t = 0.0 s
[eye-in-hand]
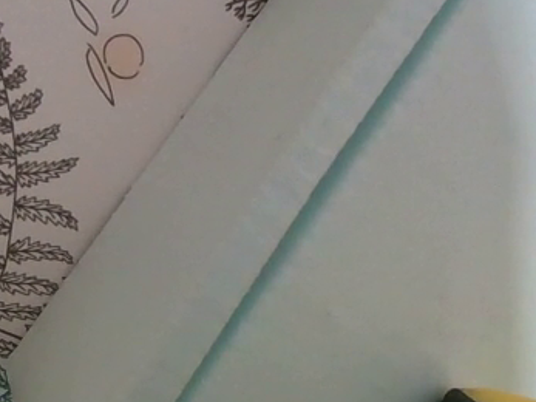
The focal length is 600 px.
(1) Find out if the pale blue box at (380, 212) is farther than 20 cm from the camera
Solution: no
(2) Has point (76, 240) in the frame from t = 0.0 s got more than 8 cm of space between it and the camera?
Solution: yes
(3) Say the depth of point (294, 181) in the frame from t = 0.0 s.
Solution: About 7.3 cm.
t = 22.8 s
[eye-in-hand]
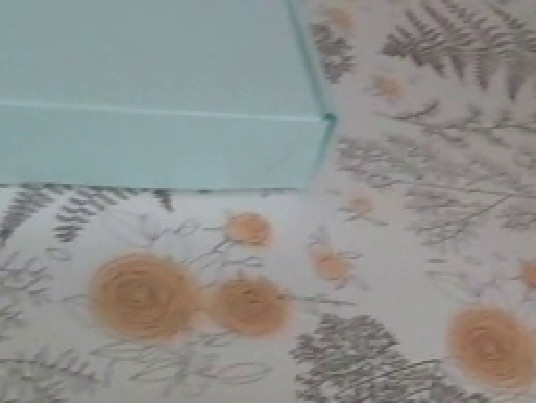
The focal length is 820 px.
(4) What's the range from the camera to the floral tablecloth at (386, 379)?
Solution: Looks like 31.7 cm.
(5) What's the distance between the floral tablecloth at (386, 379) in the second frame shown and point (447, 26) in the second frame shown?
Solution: The distance is about 26.1 cm.
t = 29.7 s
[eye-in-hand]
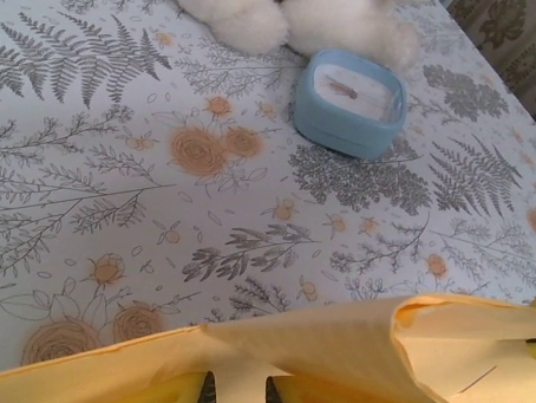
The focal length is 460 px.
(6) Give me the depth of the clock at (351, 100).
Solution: Approximately 40.3 cm.
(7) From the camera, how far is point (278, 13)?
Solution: I'd say 40.6 cm.
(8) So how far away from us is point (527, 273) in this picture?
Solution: 42.8 cm.
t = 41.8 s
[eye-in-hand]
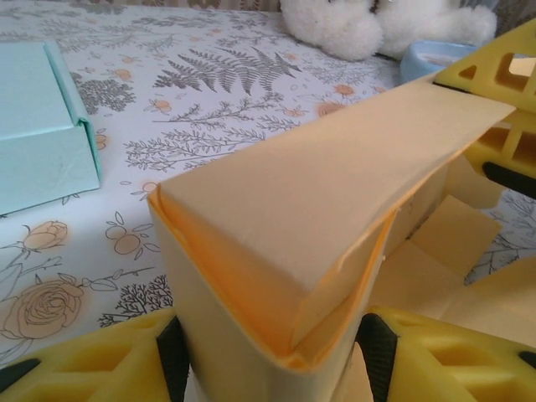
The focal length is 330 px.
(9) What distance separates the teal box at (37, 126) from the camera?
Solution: The camera is 15.2 cm from the teal box at (37, 126).
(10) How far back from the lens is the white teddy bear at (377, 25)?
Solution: Looks like 36.6 cm.
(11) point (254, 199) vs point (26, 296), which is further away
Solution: It's point (26, 296).
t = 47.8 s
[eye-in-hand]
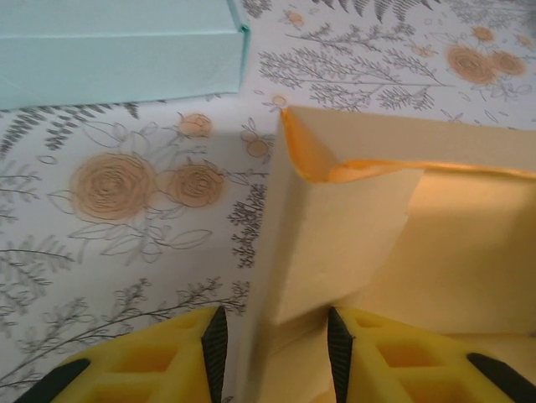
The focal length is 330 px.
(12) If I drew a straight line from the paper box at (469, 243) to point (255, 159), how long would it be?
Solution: That's roughly 11.4 cm.
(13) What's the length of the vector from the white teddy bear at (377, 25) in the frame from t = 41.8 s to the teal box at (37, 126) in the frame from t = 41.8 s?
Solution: Around 35.4 cm, point to point.
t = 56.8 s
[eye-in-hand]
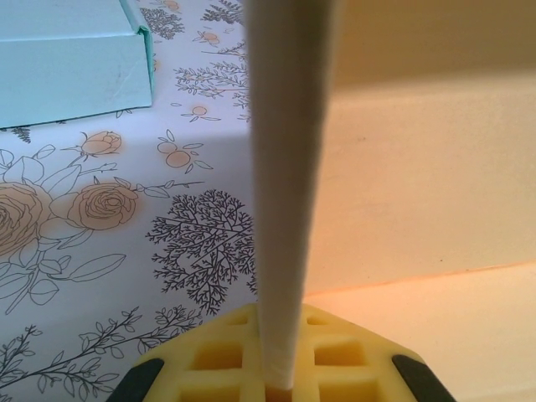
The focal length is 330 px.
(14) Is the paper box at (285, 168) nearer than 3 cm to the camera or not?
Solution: no
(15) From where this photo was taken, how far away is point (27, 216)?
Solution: That's 13.4 cm.
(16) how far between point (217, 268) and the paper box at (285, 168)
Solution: Approximately 10.4 cm.
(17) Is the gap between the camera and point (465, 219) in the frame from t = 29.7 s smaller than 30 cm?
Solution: no
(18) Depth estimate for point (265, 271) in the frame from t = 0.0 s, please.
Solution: It's roughly 7.4 cm from the lens.
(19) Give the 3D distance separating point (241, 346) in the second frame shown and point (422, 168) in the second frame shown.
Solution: 14.6 cm
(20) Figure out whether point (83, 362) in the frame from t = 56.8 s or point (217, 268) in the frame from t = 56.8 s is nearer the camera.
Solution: Point (83, 362) in the frame from t = 56.8 s is closest.
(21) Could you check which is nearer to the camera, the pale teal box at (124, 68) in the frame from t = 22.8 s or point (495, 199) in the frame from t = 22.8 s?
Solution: The pale teal box at (124, 68) in the frame from t = 22.8 s is closest.
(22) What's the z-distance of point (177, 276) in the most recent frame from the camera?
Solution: Depth: 13.0 cm.
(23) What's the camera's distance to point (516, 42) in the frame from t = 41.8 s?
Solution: Depth: 10.0 cm.
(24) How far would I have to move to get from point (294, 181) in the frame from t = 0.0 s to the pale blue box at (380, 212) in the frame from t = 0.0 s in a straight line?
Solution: 1.5 cm or so.
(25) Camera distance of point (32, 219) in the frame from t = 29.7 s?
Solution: The camera is 26.0 cm from point (32, 219) in the frame from t = 29.7 s.
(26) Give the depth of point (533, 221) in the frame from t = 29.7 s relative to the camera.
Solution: That's 48.0 cm.
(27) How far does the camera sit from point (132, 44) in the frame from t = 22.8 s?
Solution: Its depth is about 34.8 cm.
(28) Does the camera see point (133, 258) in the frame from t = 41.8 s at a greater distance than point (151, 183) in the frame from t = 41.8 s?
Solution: no
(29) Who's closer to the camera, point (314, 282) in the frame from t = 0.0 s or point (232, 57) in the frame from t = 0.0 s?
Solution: Point (314, 282) in the frame from t = 0.0 s, it seems.
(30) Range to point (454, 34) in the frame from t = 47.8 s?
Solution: Estimated at 29.1 cm.
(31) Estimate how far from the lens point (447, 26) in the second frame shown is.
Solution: It's 49.8 cm away.
